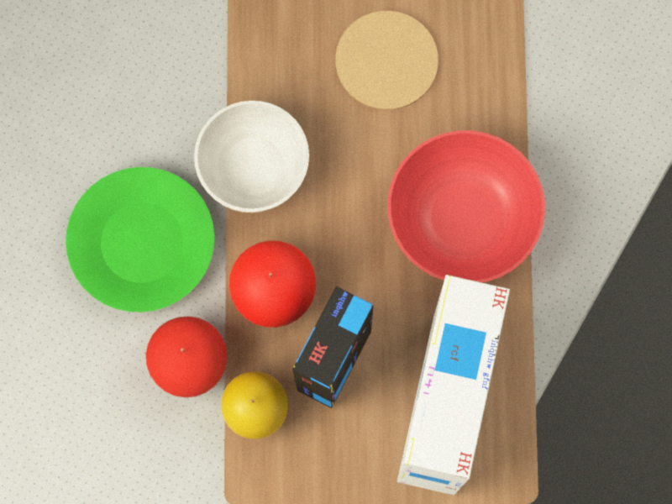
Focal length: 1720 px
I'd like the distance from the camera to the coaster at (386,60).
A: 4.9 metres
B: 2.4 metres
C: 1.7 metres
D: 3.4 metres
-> C
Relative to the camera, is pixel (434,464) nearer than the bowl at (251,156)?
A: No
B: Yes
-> B
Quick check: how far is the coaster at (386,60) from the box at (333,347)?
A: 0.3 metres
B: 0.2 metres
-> A
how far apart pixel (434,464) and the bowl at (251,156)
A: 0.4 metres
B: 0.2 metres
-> A
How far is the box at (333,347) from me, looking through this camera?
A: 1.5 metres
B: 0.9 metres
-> A
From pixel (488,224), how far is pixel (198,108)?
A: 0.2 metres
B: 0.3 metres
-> B
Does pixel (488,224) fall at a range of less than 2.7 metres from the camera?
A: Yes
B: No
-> A
